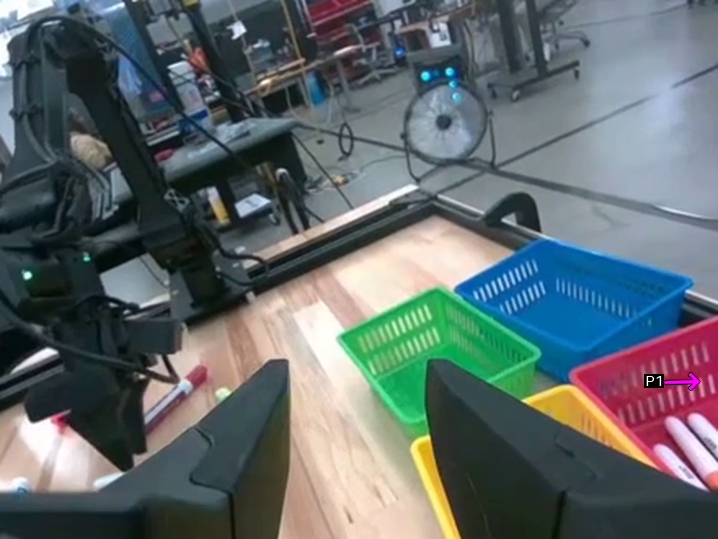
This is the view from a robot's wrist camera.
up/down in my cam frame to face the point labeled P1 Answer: down
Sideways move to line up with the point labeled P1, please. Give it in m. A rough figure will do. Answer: 0.25 m to the right
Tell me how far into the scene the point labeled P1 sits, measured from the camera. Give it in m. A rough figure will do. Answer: roughly 0.35 m
